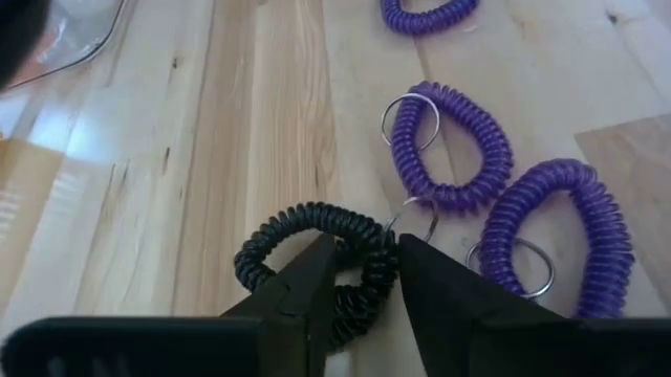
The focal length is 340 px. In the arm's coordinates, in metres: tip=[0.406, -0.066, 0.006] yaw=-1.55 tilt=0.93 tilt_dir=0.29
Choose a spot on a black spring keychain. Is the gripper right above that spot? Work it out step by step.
Black spring keychain: pixel (315, 217)
Going straight down, the gripper lands at: (369, 251)
Offset right in the picture: about -0.017 m
Offset up in the picture: about 0.012 m
Picture right, in the arm's axes = (cos(yaw), sin(yaw)) = (cos(-1.55), sin(-1.55)) = (0.021, -1.000)
Picture up, in the arm's axes = (-sin(yaw), cos(yaw)) = (1.000, 0.021)
Move = offset right * picture right + offset up * picture up = -0.017 * (0.021, -1.000) + 0.012 * (1.000, 0.021) = (0.012, 0.017) m
Target = tip + move = (0.406, -0.066) + (0.012, 0.017) = (0.418, -0.049) m
Distance to move = sqrt(0.012^2 + 0.017^2) = 0.021 m
Lined up (within 0.02 m)? 0.021 >= 0.02, so no
